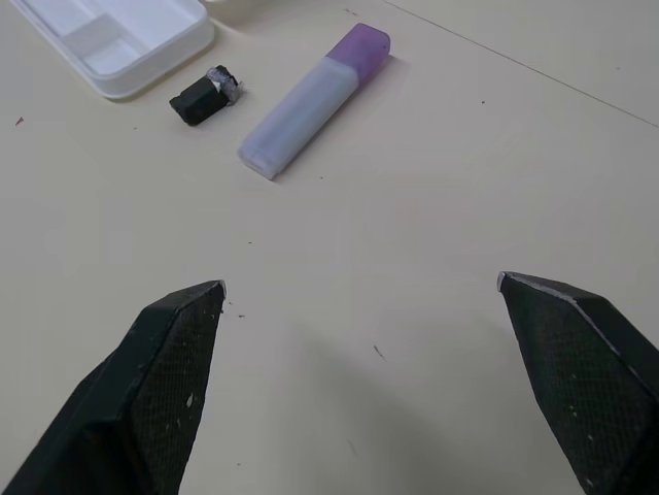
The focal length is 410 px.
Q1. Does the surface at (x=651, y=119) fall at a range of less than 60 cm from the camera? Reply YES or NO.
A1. YES

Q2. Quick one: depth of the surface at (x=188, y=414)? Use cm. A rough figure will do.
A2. roughly 8 cm

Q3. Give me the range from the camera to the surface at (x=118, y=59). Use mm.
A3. roughly 264 mm

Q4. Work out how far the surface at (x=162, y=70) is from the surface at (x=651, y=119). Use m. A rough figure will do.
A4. roughly 0.29 m

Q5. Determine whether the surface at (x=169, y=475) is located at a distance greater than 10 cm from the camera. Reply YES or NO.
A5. NO

